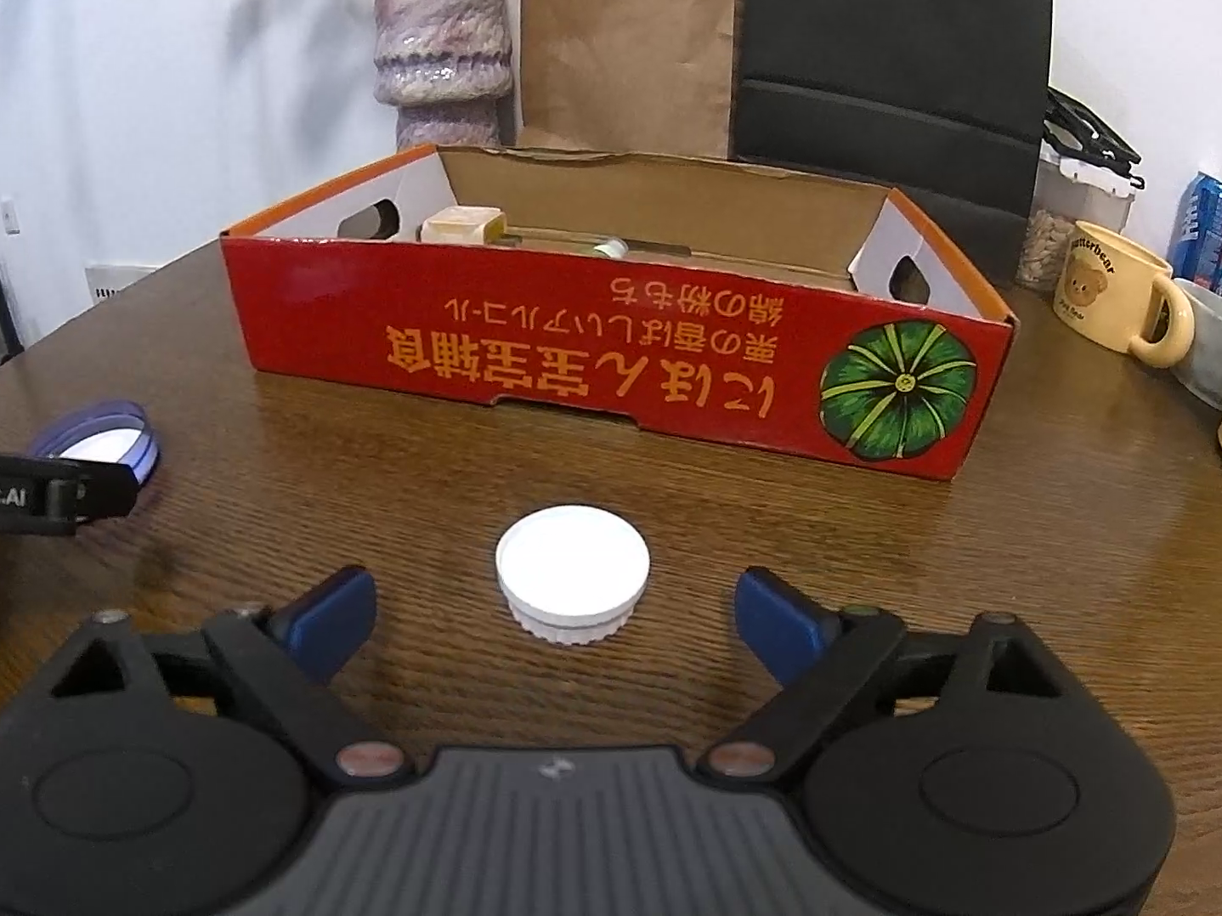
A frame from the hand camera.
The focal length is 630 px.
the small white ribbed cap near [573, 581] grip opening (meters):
0.040
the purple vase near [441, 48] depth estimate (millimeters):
473
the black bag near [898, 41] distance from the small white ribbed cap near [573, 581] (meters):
0.463
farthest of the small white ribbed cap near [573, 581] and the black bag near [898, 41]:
black bag
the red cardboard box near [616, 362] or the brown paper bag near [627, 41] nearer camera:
red cardboard box
